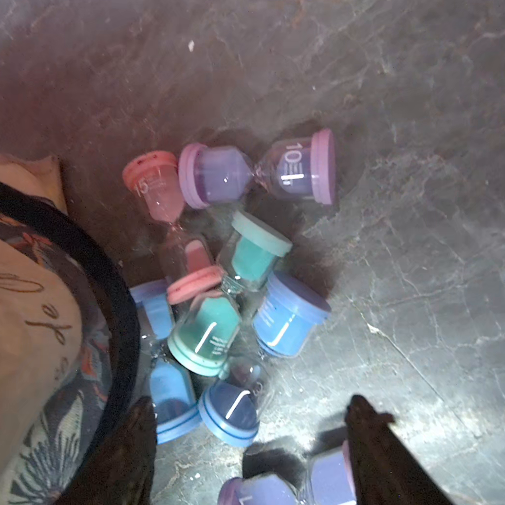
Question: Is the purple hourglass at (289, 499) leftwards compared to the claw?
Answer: Nope.

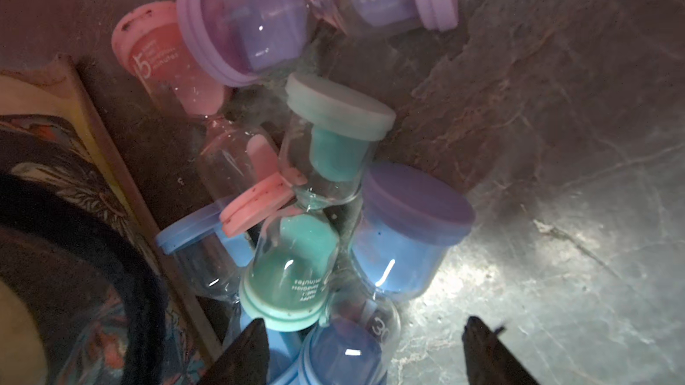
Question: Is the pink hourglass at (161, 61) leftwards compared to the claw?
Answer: Yep.

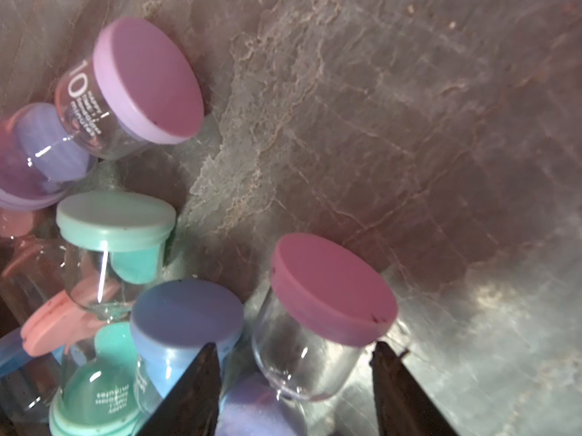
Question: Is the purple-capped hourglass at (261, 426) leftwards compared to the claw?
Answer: Yep.

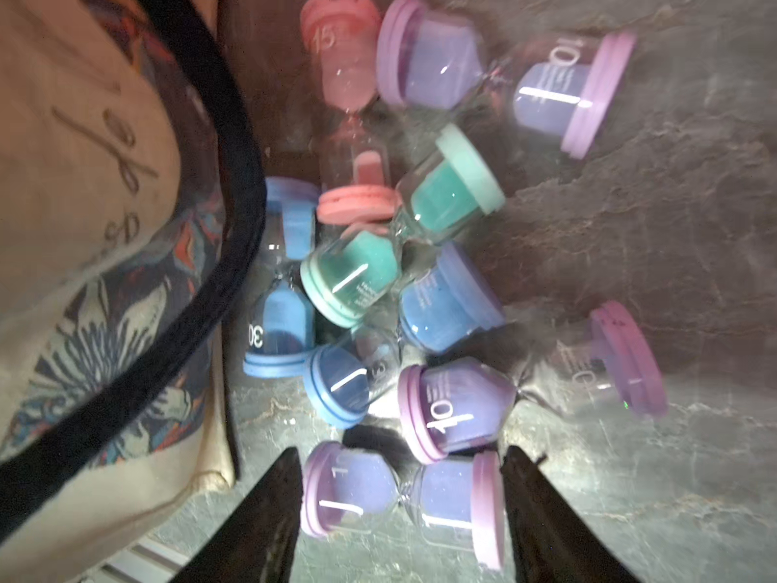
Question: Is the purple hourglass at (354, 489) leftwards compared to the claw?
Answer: Yep.

